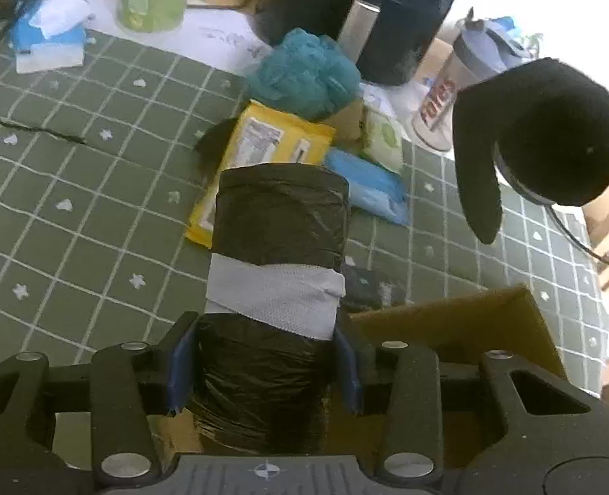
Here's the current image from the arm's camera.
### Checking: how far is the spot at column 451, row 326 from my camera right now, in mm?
319 mm.

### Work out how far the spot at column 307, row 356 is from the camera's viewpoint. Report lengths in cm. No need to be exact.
12 cm.

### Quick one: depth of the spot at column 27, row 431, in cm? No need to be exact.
6 cm.

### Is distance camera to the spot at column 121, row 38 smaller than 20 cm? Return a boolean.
False

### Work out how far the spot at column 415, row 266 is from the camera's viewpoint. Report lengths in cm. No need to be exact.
51 cm.

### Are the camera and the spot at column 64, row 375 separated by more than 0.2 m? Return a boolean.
False

